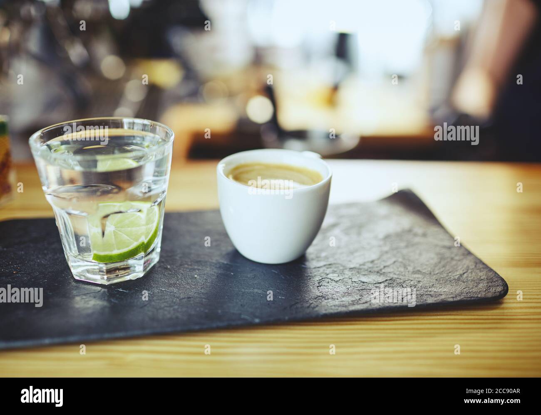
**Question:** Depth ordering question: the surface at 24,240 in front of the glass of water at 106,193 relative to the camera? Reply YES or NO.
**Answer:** NO

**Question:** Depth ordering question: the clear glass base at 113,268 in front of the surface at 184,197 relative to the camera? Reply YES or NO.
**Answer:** YES

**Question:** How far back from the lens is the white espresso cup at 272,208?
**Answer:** 38.3 centimetres

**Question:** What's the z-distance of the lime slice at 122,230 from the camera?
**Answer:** 37.3 centimetres

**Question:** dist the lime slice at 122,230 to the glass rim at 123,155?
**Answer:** 4.7 centimetres

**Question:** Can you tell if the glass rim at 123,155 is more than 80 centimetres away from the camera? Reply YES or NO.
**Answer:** NO

